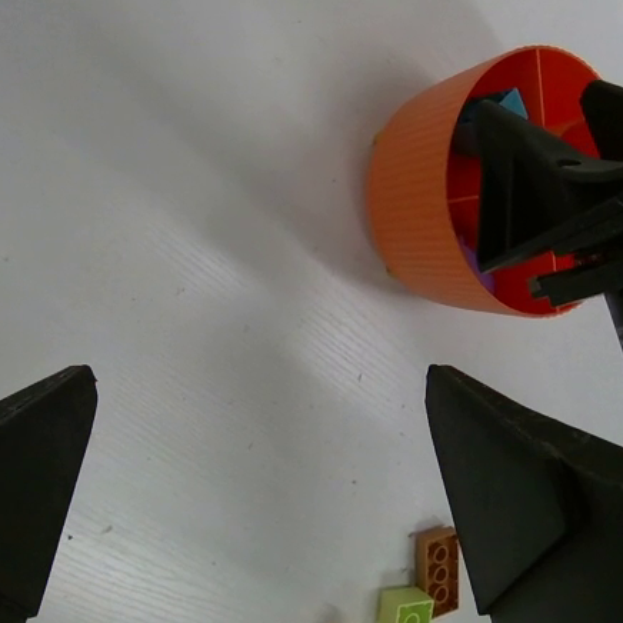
**Question:** What's the overall length of the small orange brick at [437, 545]? No need to be exact. Reply in plain English.
**Answer:** In the real world, the longest dimension of the small orange brick at [437, 545] is about 69mm.

